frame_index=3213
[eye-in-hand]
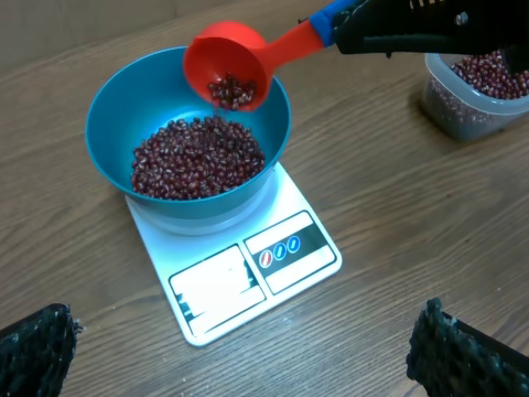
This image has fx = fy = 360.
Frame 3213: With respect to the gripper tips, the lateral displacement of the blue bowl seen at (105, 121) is 4.9 in to the left.
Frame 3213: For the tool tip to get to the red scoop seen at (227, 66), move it 0.6 in to the left, 1.8 in up and 7.9 in forward.
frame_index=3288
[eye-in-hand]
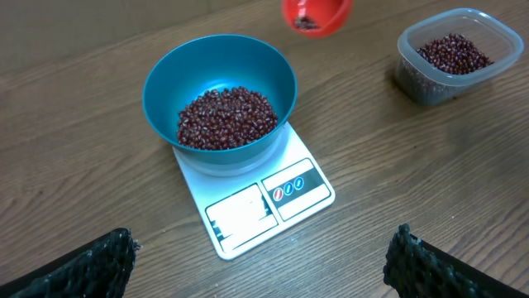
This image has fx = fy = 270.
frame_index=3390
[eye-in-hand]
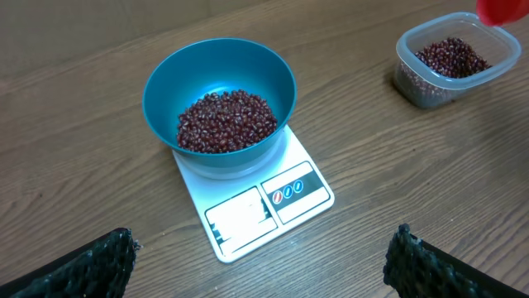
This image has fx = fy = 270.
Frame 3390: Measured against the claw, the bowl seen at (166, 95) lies left.
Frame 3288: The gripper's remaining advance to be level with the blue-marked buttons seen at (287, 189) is 7.7 in.
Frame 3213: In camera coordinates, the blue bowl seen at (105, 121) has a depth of 12.2 in.
